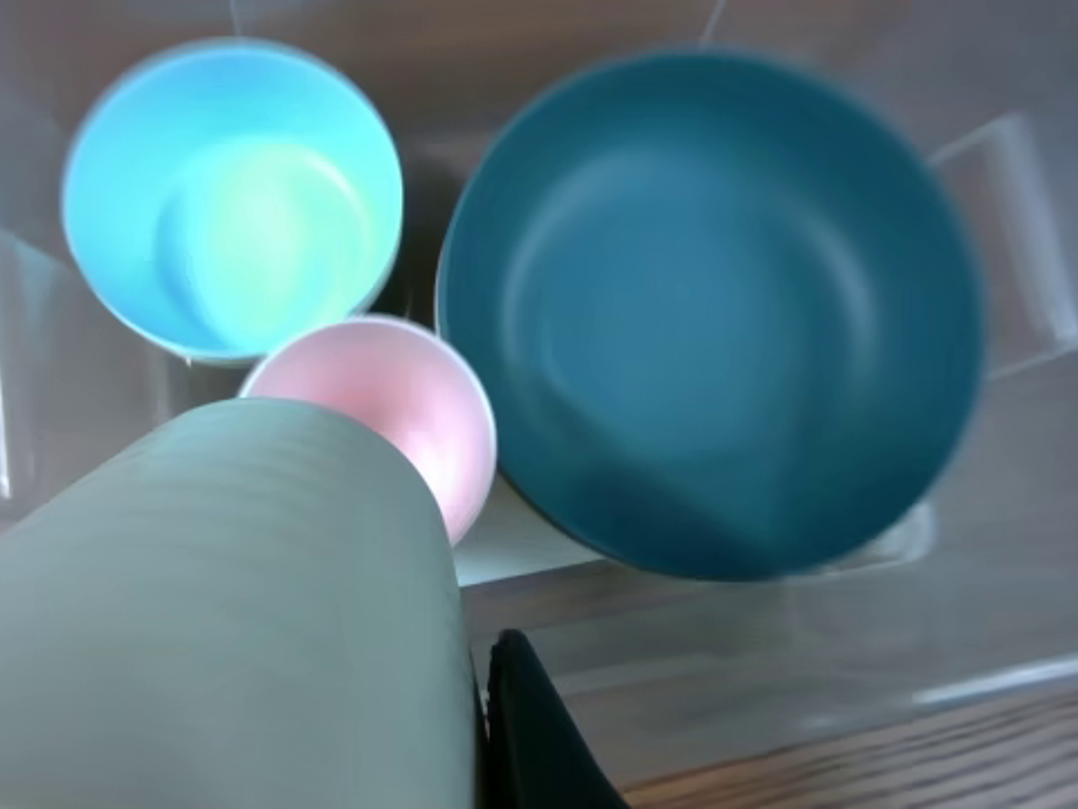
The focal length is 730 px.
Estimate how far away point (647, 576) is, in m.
0.316
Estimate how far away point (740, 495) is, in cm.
28.8
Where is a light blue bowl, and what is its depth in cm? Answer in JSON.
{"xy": [234, 165], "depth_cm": 30.2}
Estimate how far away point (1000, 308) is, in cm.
35.2
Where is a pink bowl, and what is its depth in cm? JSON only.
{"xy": [369, 367], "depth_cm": 21.8}
